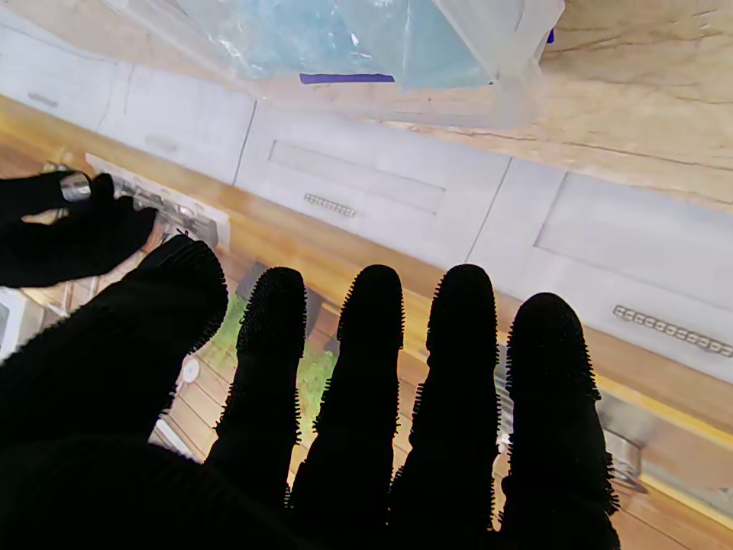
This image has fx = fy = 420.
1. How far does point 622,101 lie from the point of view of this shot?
Approximately 23.9 centimetres.
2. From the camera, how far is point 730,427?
Approximately 30.3 centimetres.
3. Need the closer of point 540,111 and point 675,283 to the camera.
Point 540,111.
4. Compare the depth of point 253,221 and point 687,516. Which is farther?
Point 253,221.
